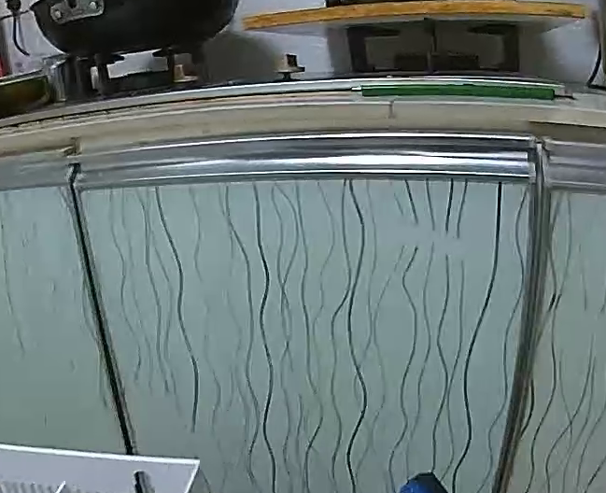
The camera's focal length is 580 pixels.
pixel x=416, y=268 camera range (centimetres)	49.6
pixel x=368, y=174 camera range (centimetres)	48.3
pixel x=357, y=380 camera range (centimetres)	54.8
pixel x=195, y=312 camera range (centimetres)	57.7
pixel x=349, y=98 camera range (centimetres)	48.9
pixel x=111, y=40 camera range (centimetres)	74.5
